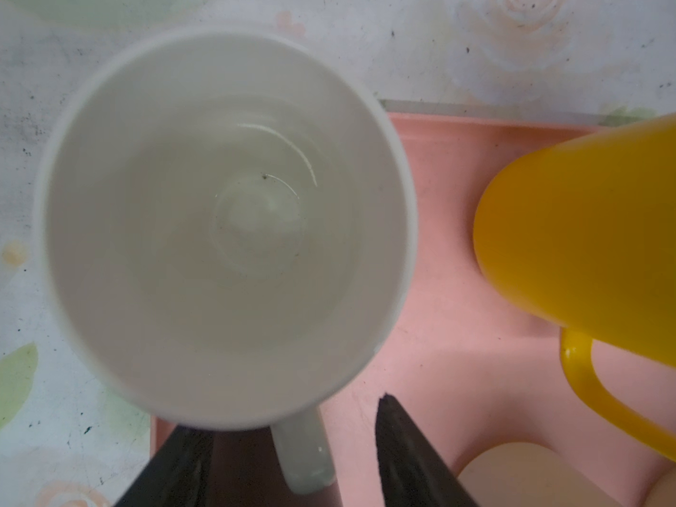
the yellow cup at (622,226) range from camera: 11 centimeters.
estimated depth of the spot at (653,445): 15 centimeters.
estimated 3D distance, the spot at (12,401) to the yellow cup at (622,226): 27 centimeters.
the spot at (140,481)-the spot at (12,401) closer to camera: The spot at (140,481).
